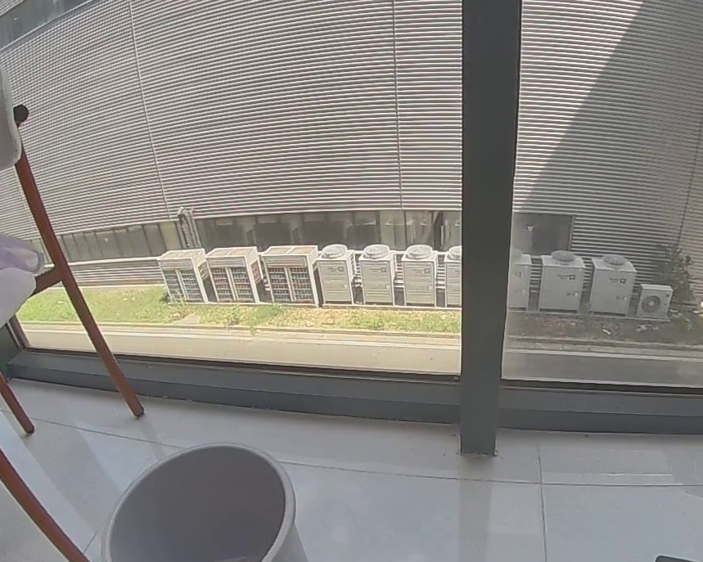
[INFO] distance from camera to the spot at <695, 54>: 50 centimeters.
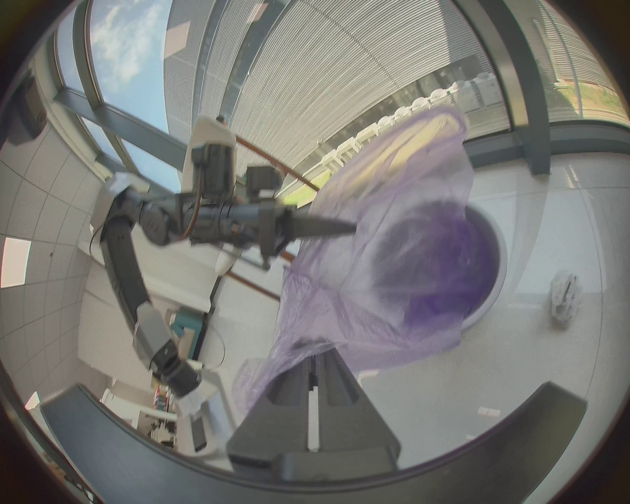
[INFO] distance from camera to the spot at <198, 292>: 273 centimeters.
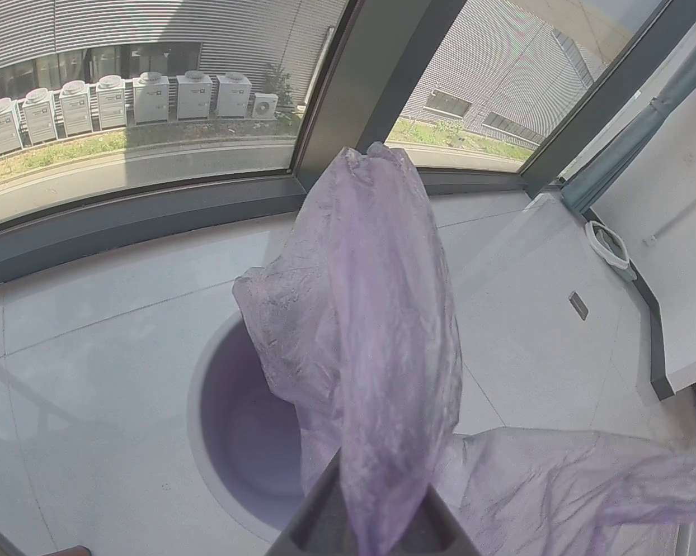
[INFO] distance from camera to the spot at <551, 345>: 79 centimeters.
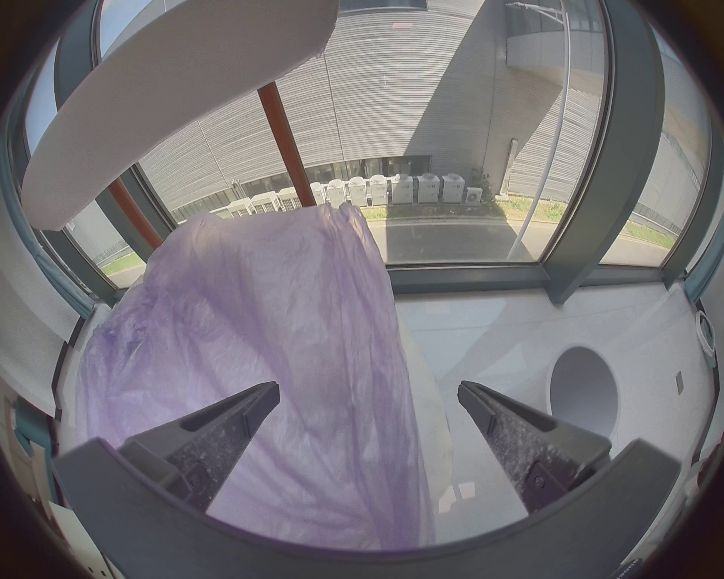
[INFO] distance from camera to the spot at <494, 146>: 36 centimeters.
